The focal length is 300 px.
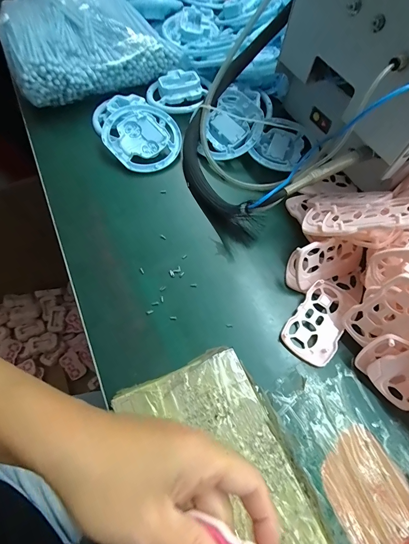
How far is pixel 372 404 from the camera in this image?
293mm

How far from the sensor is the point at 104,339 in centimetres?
29.8

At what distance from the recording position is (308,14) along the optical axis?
1.092ft

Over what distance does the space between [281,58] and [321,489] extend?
1.601 feet

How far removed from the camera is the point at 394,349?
0.28 m

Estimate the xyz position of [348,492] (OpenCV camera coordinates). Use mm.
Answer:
(125, 192, 259)

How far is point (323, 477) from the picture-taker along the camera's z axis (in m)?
0.26

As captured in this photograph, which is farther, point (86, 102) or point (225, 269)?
point (86, 102)

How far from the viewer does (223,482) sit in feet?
0.53

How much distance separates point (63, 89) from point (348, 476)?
1.887ft

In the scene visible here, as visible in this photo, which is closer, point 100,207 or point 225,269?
point 225,269

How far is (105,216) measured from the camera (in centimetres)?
38.0

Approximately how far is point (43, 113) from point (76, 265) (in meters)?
0.26

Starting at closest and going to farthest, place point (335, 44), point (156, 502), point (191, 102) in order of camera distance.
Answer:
point (156, 502) < point (335, 44) < point (191, 102)

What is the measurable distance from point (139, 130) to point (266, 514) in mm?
440

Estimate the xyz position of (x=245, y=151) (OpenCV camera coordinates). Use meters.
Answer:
(0.057, -0.167, 0.413)

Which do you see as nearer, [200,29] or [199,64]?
[199,64]

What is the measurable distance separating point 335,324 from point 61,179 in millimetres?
392

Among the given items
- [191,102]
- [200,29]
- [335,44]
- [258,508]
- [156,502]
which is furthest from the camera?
[200,29]

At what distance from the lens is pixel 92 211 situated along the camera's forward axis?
1.260ft

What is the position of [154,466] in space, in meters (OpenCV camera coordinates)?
(-0.025, 0.097, 0.148)

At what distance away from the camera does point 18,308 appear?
3.114ft

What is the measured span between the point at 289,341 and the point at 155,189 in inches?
9.87
